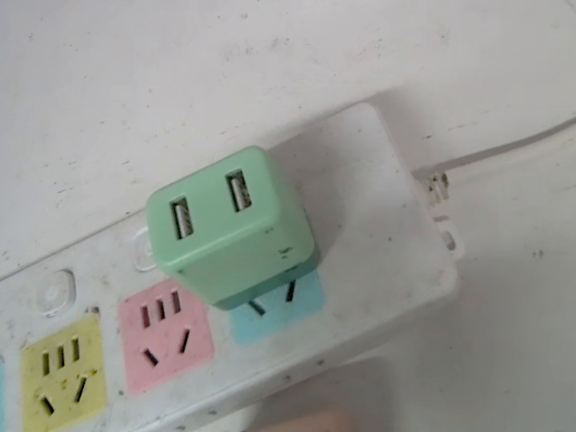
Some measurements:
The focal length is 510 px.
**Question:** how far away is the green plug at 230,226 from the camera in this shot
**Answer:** 145 millimeters

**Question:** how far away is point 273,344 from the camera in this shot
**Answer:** 178 millimeters

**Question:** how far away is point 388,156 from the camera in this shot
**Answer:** 186 millimeters

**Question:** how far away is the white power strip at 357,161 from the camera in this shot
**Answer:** 190 millimeters

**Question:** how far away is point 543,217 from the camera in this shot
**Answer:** 190 millimeters

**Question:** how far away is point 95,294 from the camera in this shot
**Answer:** 209 millimeters

